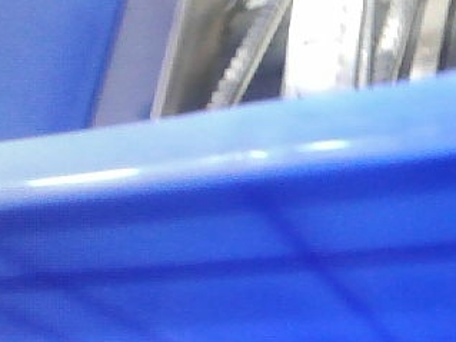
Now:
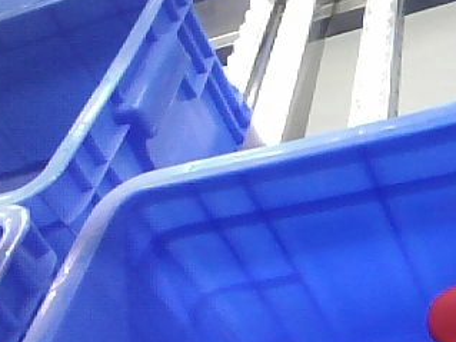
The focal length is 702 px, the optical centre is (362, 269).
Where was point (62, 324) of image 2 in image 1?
out of view
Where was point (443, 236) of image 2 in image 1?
out of view
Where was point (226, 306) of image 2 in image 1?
out of view
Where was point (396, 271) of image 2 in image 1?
out of view
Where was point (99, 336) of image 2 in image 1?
out of view
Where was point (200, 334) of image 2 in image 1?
out of view
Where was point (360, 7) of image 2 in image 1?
out of view
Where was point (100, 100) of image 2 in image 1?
out of view
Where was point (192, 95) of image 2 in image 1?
out of view
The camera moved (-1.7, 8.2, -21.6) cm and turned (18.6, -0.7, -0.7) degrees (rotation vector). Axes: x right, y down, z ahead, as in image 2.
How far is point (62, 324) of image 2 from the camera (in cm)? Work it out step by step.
Same point in image 1: out of view, so can't triangulate
Depth ≈ 31.4 cm
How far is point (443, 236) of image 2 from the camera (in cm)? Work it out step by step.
Same point in image 1: out of view, so can't triangulate
Depth ≈ 37.2 cm
